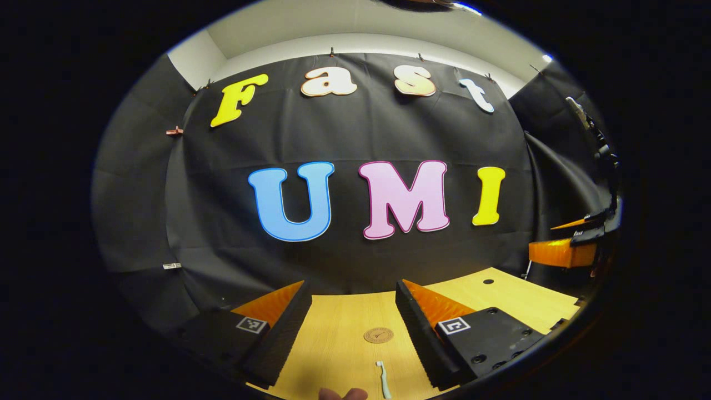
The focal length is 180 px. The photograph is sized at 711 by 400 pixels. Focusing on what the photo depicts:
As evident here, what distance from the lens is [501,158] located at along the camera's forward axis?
0.638 metres

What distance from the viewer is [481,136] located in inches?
24.75

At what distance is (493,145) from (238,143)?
1.178 meters

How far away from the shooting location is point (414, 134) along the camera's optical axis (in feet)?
2.096

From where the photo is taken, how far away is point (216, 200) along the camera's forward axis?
595 mm

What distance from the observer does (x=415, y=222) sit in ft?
2.190

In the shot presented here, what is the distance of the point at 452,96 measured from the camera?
61.4 cm

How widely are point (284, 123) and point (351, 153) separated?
315mm

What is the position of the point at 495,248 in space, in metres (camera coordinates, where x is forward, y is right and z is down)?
(0.696, 0.746, 0.263)

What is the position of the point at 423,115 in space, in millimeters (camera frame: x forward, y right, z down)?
(625, 291, -427)

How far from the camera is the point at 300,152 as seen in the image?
0.617 meters

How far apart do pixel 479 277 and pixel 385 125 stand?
36.21 inches

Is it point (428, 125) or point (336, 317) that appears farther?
point (428, 125)

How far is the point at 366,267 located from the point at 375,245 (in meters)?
0.115

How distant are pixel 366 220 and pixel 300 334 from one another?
1.731 ft

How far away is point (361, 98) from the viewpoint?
624 mm

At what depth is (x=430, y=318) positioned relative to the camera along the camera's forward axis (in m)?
0.079

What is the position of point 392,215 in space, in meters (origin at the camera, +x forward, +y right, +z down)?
(0.663, 0.143, 0.045)

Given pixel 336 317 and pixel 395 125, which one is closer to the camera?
pixel 336 317

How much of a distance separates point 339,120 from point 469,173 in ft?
1.973

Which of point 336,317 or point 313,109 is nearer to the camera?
point 336,317
